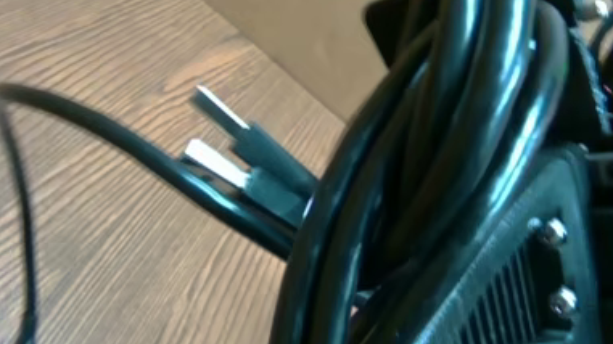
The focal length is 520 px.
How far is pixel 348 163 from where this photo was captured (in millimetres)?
79

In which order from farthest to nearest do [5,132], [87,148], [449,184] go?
[87,148]
[5,132]
[449,184]

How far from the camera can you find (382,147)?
7.9cm

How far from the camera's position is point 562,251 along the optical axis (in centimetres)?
14.4

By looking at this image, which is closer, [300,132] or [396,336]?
[396,336]

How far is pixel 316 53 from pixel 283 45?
0.054 metres

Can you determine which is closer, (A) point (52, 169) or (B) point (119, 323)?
(B) point (119, 323)

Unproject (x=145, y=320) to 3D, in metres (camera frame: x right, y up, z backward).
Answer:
(-0.138, -0.128, -0.442)

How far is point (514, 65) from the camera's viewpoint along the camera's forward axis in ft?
0.237

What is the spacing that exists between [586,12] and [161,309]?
0.405 m

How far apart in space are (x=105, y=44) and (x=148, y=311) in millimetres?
348

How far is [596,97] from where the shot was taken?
158 mm

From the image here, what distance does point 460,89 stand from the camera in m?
0.075

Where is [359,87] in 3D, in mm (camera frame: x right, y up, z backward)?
(86, 136, -855)

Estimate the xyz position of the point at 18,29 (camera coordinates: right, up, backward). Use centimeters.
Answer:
(-30.6, 15.1, -56.0)

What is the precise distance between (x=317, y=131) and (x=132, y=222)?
39.0 cm

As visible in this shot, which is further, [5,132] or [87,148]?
[87,148]

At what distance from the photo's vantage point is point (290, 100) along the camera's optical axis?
2.710 ft

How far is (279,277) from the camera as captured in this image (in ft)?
1.878

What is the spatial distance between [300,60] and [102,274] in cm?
52.0

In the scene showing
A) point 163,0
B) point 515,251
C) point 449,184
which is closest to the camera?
point 449,184

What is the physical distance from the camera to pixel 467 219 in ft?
0.245
